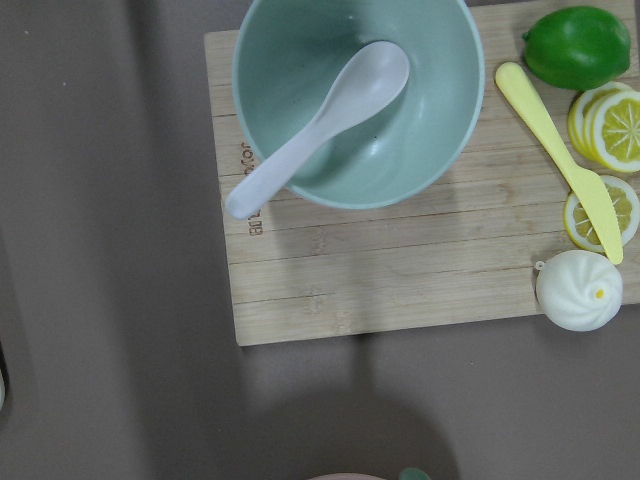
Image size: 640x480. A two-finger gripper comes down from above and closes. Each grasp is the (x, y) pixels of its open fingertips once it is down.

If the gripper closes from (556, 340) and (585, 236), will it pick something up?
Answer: Yes

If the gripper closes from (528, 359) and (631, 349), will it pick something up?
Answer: No

